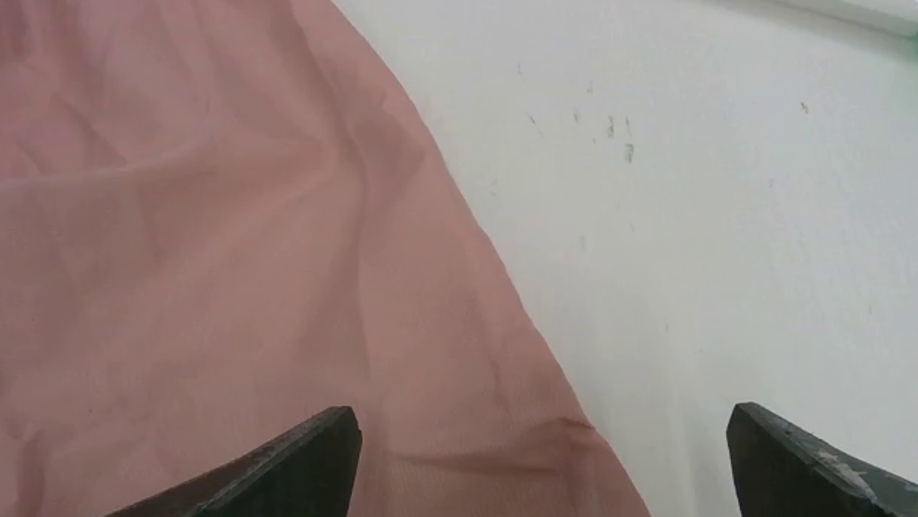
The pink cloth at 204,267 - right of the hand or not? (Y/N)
N

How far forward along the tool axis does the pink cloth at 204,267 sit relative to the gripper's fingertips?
7.2 cm

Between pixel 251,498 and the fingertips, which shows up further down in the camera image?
pixel 251,498

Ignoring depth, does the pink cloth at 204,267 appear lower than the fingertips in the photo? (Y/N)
N

